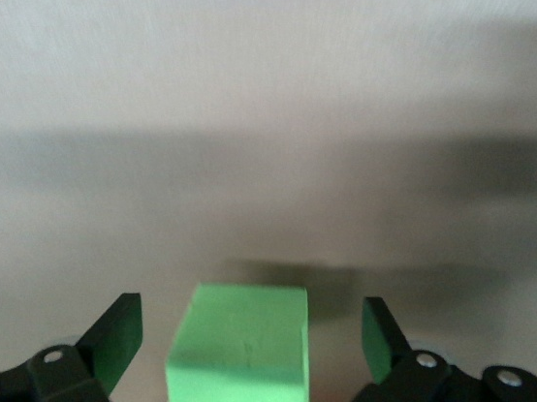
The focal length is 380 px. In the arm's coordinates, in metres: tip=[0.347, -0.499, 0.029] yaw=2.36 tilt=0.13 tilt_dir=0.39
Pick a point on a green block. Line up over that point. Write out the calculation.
Green block: at (239, 348)
Spot straight below the gripper: (260, 274)
Offset right in the picture ≈ -0.004 m
Offset up in the picture ≈ -0.007 m
Picture right, in the arm's axes = (cos(yaw), sin(yaw)) = (cos(2.36), sin(2.36)) = (-0.710, 0.704)
Picture up, in the arm's axes = (-sin(yaw), cos(yaw)) = (-0.704, -0.710)
Move = offset right × picture right + offset up × picture up = -0.004 × (-0.710, 0.704) + (-0.007) × (-0.704, -0.710) = (0.008, 0.002) m
Target = tip + move = (0.347, -0.499) + (0.008, 0.002) = (0.355, -0.497) m
Distance to move = √(0.008² + 0.002²) = 0.008 m
Already lined up (within 0.02 m)? 0.008 < 0.02, so yes
